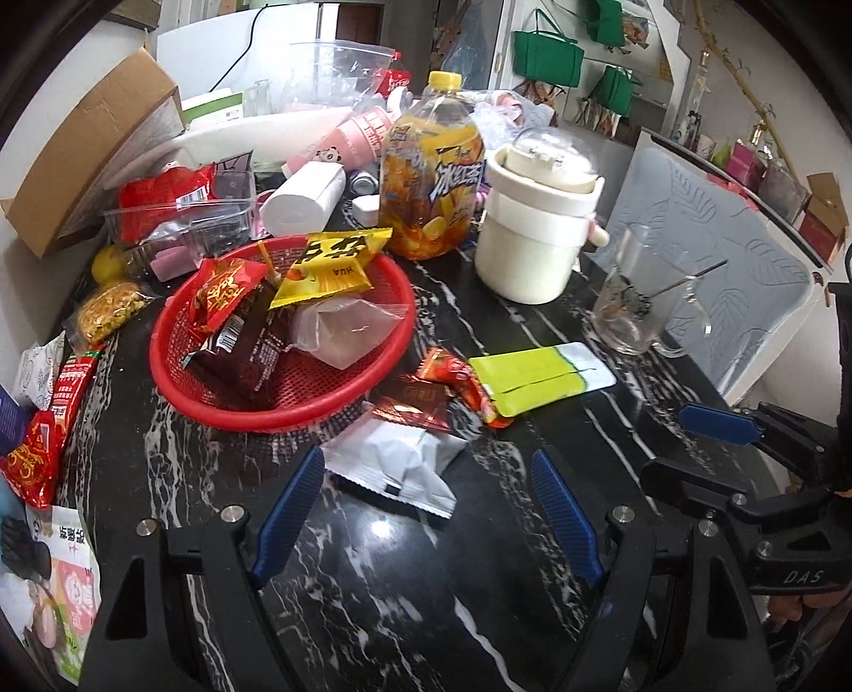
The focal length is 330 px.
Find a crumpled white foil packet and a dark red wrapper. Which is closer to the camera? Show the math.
Crumpled white foil packet: at (396, 468), depth: about 15.9 cm
Dark red wrapper: at (413, 406), depth: about 18.1 cm
Depths: 15.9 < 18.1
Answer: crumpled white foil packet
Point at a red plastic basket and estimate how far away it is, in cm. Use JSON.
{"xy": [306, 388], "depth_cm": 21.6}
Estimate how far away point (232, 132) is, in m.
0.29
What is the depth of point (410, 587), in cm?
14.2
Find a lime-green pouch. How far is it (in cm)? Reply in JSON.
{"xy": [538, 380], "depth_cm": 22.9}
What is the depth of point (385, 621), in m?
0.13
